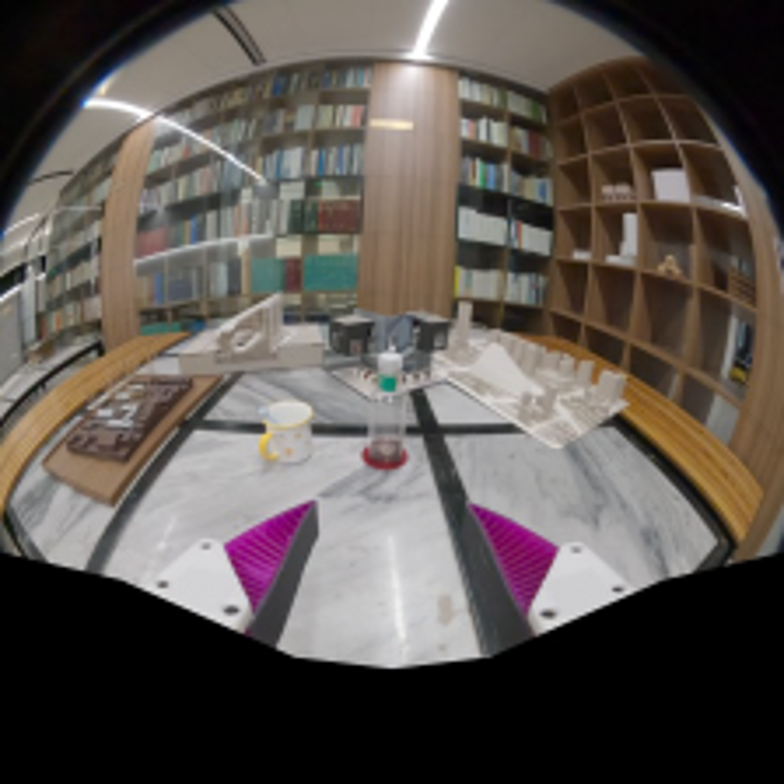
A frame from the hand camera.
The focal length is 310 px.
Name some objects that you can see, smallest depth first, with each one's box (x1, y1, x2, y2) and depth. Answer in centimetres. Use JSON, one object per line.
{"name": "white mug", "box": [259, 402, 315, 462], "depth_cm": 51.4}
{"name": "clear plastic bottle", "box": [364, 388, 406, 469], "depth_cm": 51.7}
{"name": "white architectural model", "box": [438, 304, 626, 448], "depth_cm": 73.3}
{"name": "white architectural model", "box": [178, 294, 326, 374], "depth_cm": 97.2}

